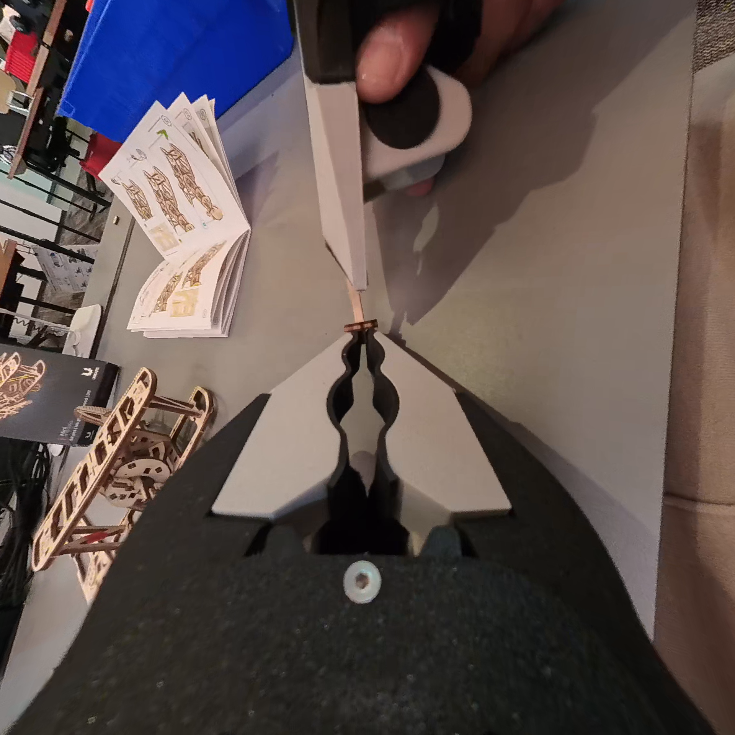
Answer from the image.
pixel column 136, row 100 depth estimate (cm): 32.1
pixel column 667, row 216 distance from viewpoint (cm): 9.7
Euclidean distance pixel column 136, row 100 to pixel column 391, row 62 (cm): 38.3
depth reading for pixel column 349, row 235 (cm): 11.5
